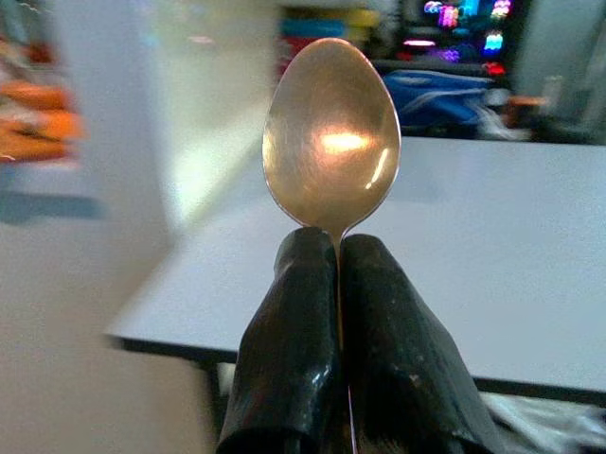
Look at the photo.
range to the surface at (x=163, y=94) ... 14.5 inches
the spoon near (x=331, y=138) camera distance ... 4.6 inches
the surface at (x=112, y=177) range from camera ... 15.2 inches
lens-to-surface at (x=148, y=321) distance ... 11.8 inches
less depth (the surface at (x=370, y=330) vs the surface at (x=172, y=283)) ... the surface at (x=370, y=330)
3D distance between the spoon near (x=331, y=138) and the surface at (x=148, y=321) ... 9.7 inches
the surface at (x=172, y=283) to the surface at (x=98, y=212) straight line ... 5.7 inches
